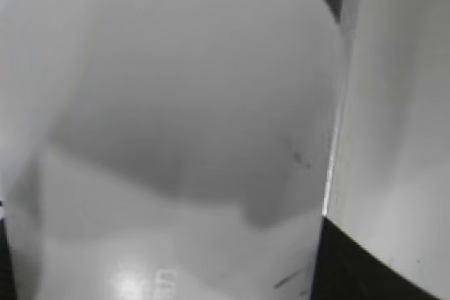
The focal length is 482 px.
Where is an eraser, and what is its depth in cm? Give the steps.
Position in the image: (164, 160)
Endpoints: (1, 176), (324, 176)
Size in the image = 324 - 1 = 323 px
Physical size ≈ 6.0 cm
Distance = focal length × physical size / size in the image = 482 × 6.0 / 323 = 9.0 cm
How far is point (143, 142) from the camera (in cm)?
8.4
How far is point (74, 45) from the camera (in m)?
0.079
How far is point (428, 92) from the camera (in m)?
0.155
